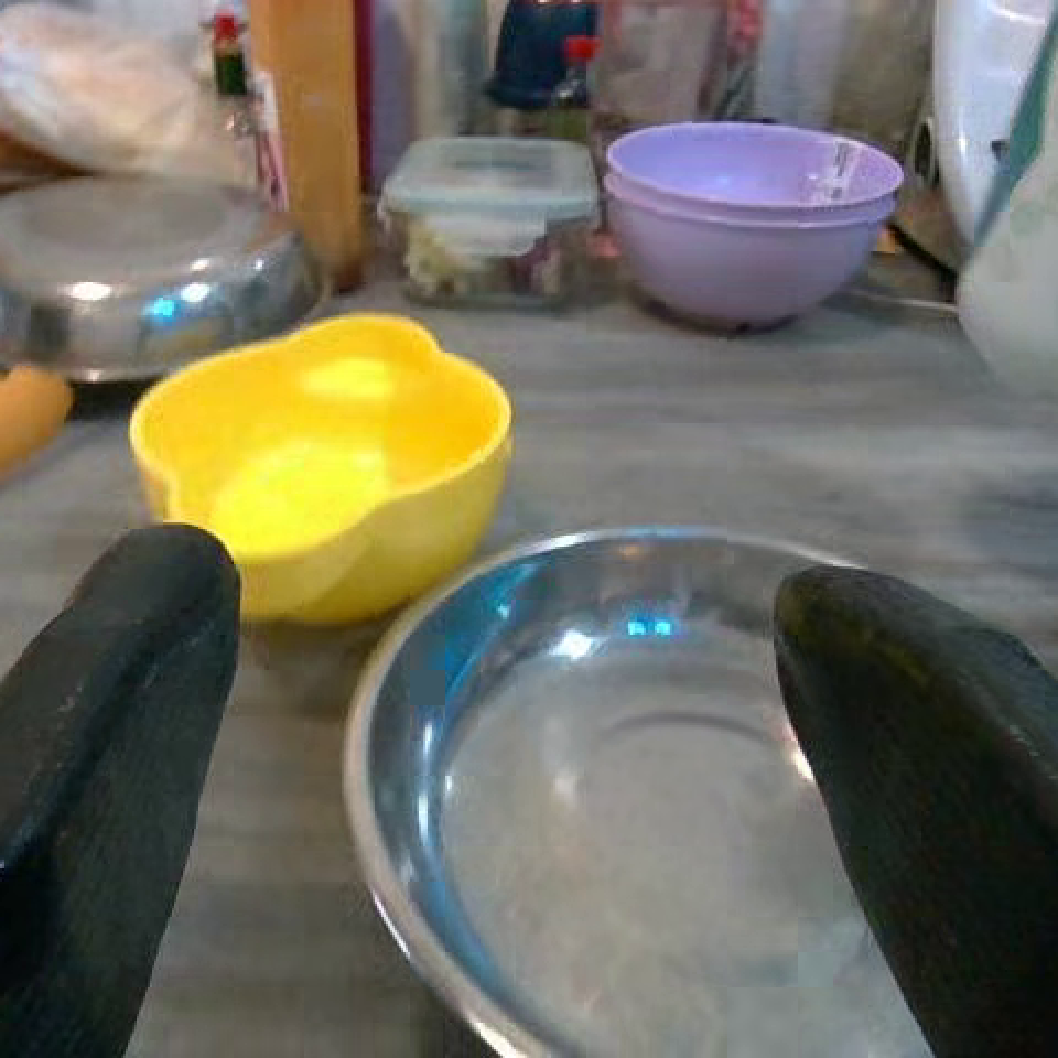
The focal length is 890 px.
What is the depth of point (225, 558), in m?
0.099
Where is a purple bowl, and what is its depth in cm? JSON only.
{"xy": [776, 170], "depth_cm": 49.8}
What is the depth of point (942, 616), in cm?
8.1
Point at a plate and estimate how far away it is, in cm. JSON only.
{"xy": [594, 838], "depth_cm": 20.6}
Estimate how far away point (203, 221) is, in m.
0.414
